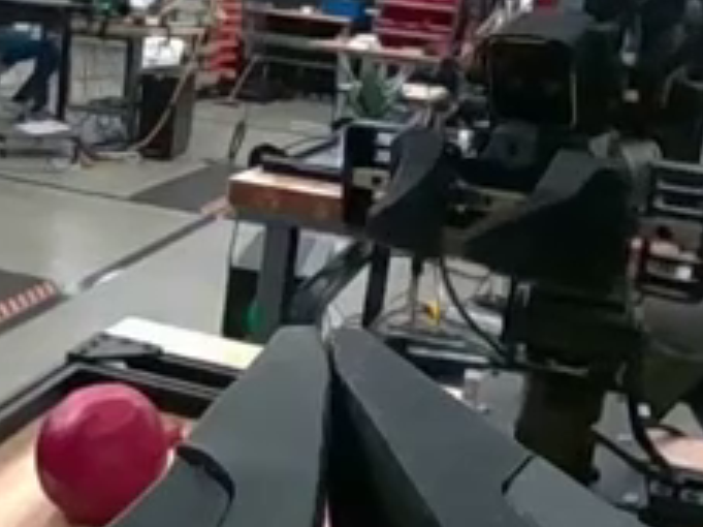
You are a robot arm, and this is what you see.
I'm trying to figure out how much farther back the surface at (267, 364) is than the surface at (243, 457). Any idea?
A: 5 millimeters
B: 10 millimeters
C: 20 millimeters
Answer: C
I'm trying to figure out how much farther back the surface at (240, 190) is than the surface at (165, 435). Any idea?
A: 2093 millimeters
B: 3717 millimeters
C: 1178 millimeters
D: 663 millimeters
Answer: C
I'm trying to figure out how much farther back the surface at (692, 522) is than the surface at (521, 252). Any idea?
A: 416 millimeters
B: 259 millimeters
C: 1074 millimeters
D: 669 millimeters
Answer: B
